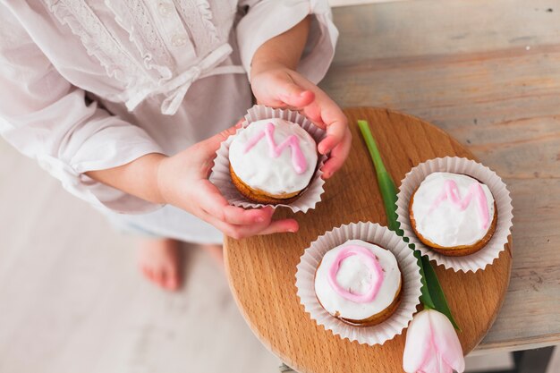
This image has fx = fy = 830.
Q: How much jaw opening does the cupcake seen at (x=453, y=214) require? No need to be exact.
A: Something like 0.05 m.
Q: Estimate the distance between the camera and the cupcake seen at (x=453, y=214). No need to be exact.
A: The depth is 0.50 m.
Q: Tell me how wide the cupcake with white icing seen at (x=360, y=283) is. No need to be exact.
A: I'd put it at 0.07 m.
